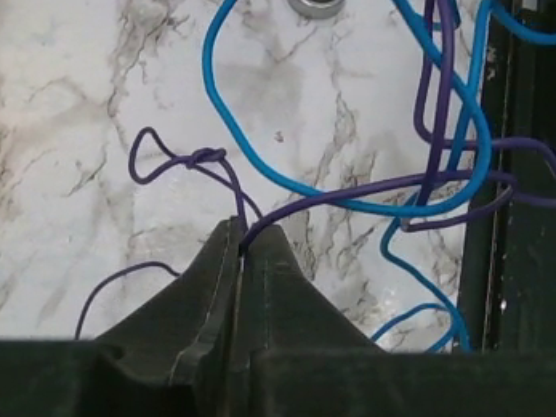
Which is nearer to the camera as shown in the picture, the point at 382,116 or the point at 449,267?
the point at 449,267

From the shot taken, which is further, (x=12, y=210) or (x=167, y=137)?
(x=167, y=137)

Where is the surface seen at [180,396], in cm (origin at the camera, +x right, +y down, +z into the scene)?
(-0.8, 1.5, 5.2)

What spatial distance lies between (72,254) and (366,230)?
14.3 cm

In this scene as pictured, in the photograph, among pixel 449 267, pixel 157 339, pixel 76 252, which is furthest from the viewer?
pixel 449 267

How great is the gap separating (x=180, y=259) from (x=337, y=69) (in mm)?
145

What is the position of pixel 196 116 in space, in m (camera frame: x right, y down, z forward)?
(-0.044, -0.050, 0.334)

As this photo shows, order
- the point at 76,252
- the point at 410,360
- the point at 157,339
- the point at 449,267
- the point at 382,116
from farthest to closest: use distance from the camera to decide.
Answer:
the point at 382,116
the point at 449,267
the point at 76,252
the point at 157,339
the point at 410,360

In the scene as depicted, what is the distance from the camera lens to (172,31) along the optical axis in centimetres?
35.5

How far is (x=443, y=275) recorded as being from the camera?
1.037ft

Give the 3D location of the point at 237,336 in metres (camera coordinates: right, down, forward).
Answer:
(-0.005, 0.017, 0.087)

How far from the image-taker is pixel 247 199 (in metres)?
0.315

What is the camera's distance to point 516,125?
36.0 cm

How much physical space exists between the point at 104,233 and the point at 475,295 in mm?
184

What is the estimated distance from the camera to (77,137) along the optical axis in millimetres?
319

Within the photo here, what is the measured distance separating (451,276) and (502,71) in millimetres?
142

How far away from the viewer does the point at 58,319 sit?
281 mm

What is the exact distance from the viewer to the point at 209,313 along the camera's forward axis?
0.092 m

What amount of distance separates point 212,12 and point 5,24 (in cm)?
11.6

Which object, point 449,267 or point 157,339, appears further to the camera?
point 449,267

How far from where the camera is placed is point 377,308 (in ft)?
0.998

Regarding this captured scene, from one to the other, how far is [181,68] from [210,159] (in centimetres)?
6.1

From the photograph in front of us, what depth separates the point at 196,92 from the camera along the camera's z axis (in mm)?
341
